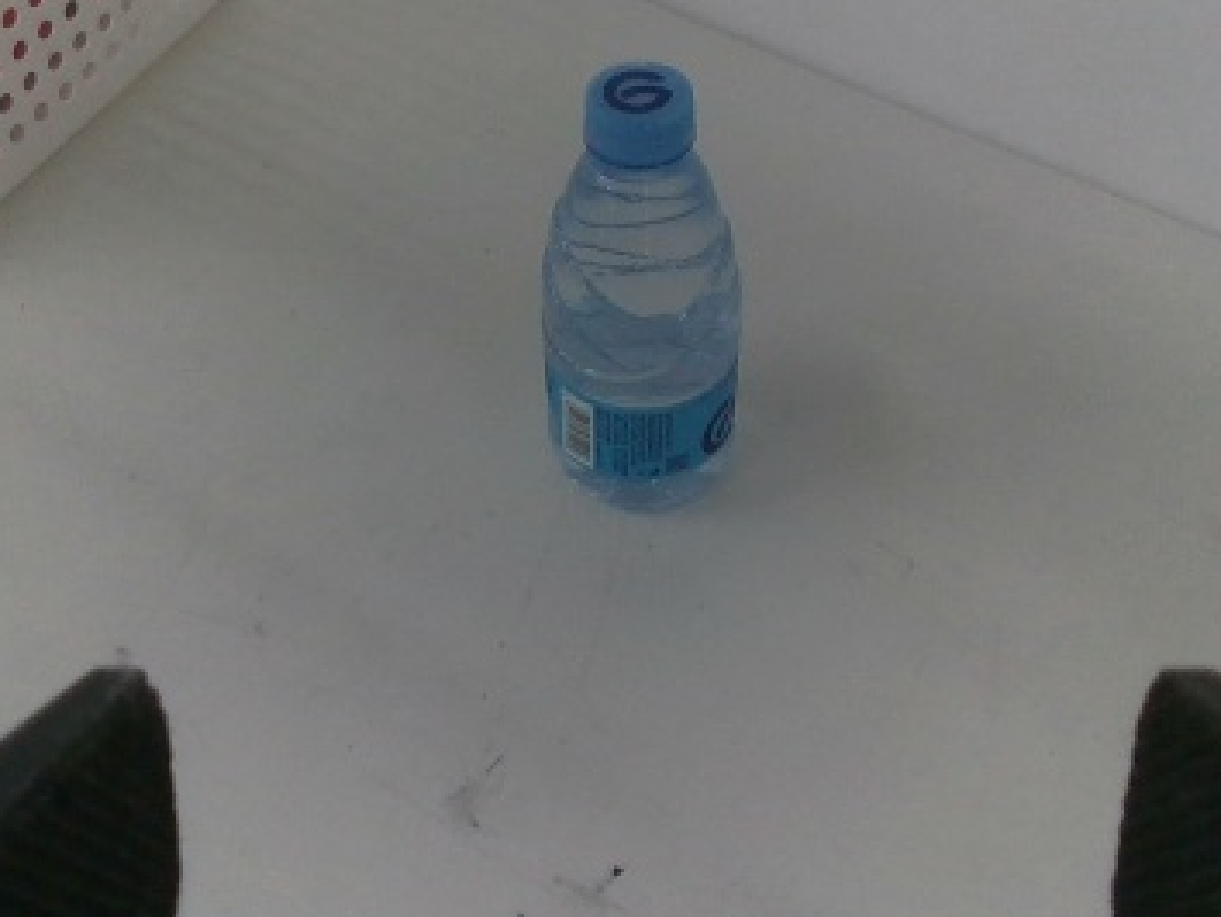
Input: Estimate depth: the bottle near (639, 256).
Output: Roughly 45.6 centimeters.
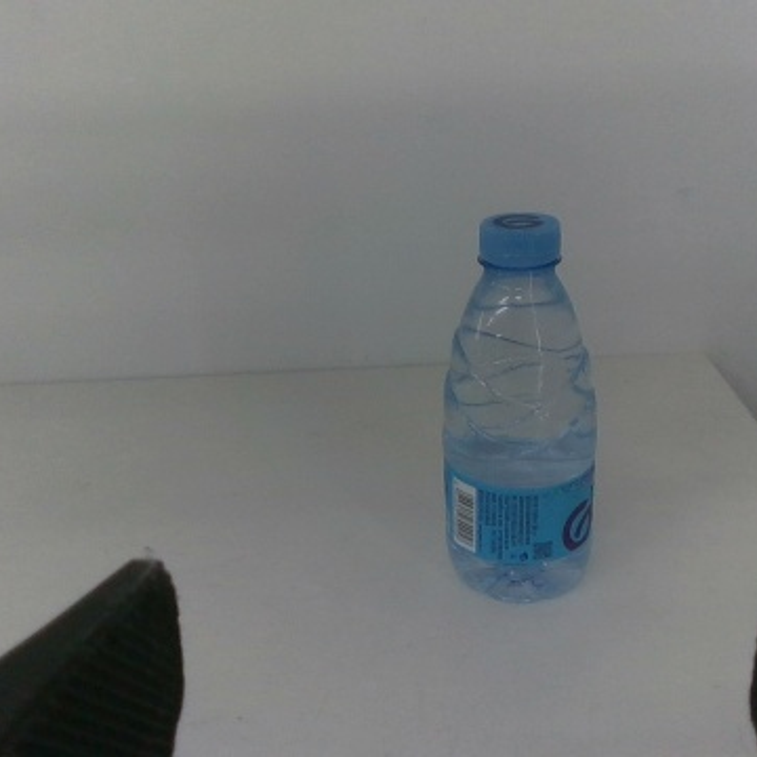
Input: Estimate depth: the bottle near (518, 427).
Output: Roughly 39.0 centimeters.
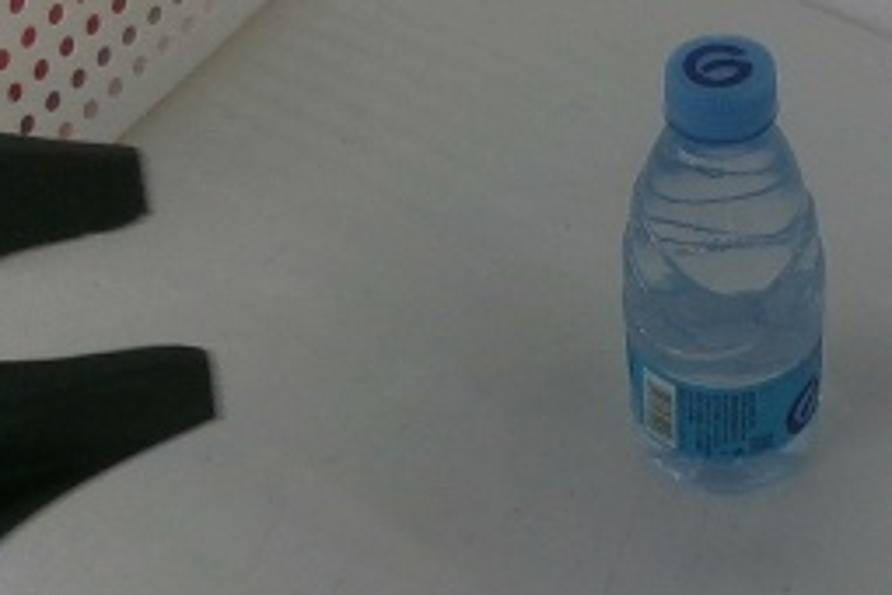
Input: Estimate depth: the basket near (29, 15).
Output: Roughly 58.7 centimeters.
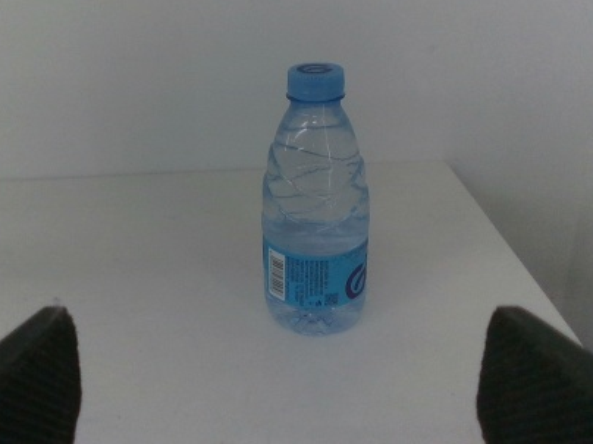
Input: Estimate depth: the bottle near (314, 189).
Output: Roughly 38.7 centimeters.
